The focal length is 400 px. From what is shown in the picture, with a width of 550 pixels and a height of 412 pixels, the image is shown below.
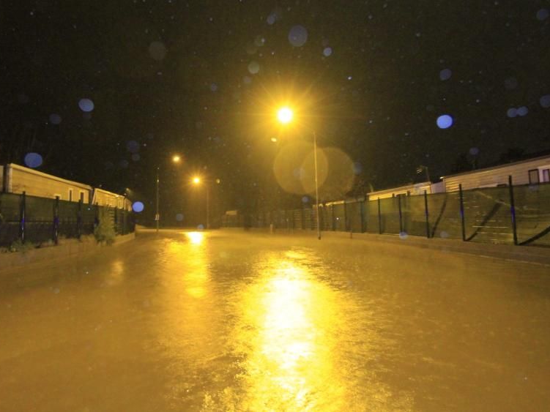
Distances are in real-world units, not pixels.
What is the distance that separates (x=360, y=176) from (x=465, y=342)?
46.1 meters

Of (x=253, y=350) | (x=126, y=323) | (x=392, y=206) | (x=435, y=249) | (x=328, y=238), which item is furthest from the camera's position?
(x=328, y=238)

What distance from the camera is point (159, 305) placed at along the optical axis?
21.9 feet

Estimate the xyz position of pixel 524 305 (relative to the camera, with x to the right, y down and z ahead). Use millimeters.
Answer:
(3949, 1587, 6694)

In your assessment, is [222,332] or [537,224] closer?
[222,332]

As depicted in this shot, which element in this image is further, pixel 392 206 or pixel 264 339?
pixel 392 206

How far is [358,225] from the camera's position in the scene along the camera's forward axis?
28.7 metres

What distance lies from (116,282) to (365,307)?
5.65 metres

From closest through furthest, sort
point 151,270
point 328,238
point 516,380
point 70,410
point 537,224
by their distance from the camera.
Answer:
point 70,410
point 516,380
point 151,270
point 537,224
point 328,238

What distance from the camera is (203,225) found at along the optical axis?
255 ft

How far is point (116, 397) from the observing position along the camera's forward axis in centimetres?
325

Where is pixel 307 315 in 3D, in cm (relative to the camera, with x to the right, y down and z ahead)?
(47, 163, 605)

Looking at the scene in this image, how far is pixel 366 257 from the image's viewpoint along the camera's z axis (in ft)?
48.3

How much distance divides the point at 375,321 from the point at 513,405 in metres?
2.48

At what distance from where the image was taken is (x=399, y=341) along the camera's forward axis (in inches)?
190

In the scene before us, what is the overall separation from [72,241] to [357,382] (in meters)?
16.6

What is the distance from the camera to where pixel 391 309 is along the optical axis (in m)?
6.46

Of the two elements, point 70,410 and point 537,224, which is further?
point 537,224

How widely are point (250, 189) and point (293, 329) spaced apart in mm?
63330

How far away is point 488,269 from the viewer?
11042mm

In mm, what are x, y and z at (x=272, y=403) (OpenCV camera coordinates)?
(-27, 1567, 3204)

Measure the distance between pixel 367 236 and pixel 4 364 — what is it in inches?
946

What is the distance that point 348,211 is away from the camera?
98.9ft
